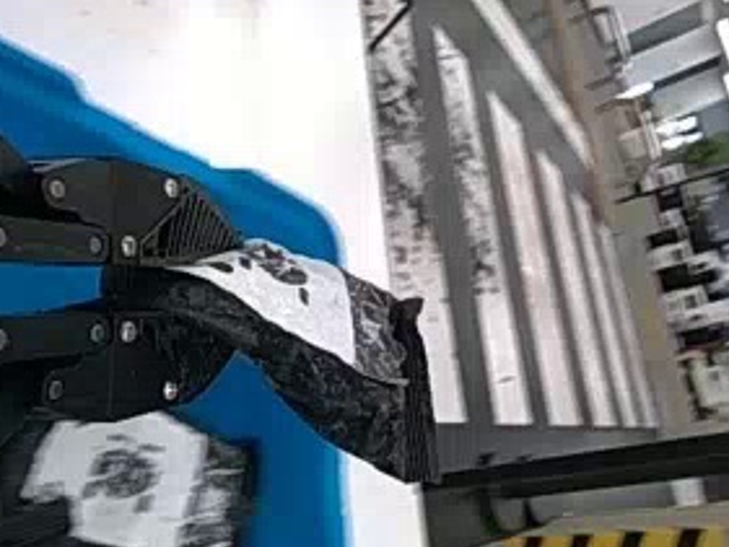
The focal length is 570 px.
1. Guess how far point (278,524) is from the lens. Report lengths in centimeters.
roughly 30 centimeters
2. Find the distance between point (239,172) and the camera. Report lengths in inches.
roughly 12 inches
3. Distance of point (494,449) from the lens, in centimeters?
roughly 232 centimeters
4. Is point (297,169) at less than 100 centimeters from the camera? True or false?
true
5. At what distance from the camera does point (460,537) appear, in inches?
roughly 75 inches
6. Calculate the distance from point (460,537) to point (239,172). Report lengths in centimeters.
roughly 192 centimeters
